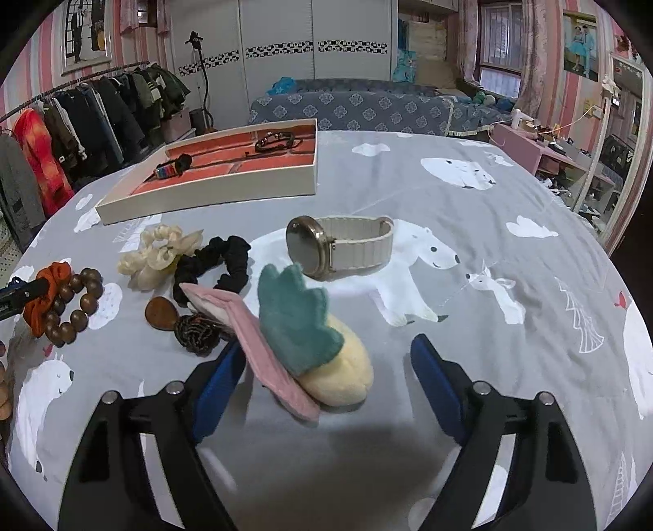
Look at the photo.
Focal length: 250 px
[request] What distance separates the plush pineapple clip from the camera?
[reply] 3.0 inches
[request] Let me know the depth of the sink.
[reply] can't see any sink
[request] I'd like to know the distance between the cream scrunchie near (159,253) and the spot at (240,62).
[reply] 142.8 inches
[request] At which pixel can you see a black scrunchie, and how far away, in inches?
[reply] (216,262), 7.6 inches
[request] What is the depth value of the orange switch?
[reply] not found
